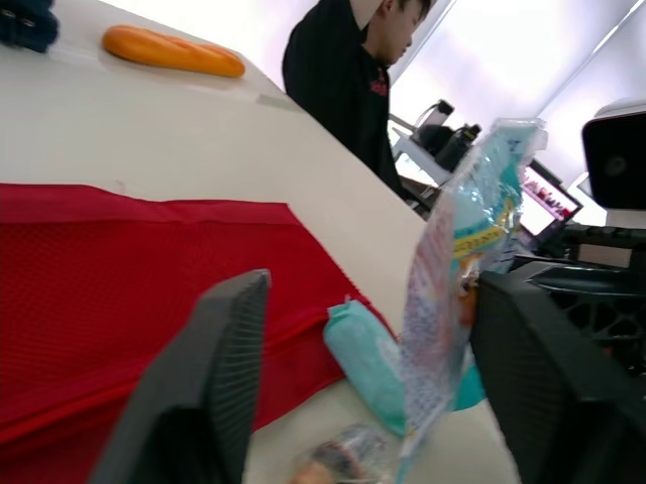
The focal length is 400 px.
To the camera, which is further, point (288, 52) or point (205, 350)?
point (288, 52)

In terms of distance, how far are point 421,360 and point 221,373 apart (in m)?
0.055

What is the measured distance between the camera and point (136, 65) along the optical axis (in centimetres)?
45.9

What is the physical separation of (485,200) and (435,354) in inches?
1.57

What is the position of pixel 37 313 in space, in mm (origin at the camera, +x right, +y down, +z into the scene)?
(-123, 31, 168)

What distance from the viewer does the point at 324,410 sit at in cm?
23.8

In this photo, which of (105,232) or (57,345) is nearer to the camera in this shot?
(57,345)

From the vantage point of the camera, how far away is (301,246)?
0.347 m

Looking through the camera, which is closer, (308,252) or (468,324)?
(468,324)

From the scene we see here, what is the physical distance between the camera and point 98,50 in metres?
0.427

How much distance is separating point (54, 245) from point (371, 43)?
88.2 centimetres

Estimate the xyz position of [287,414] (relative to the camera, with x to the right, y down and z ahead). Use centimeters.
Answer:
(-2.1, 9.7, 22.0)

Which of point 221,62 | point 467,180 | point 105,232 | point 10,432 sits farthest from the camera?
point 221,62

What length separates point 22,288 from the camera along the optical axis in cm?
17.2

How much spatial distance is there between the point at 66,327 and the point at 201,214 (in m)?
0.137

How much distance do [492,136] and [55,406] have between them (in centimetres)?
17.4

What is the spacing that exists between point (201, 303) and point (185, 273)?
168 millimetres

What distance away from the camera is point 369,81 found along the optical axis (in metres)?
0.902

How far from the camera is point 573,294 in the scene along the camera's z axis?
0.355 feet

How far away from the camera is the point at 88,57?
0.400 metres

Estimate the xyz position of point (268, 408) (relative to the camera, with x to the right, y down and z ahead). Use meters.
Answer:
(-0.030, 0.090, 0.213)

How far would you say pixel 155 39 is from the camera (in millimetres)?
482

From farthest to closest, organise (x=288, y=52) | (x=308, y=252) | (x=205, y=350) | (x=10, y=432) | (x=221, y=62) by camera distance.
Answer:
(x=288, y=52) > (x=221, y=62) > (x=308, y=252) > (x=10, y=432) > (x=205, y=350)
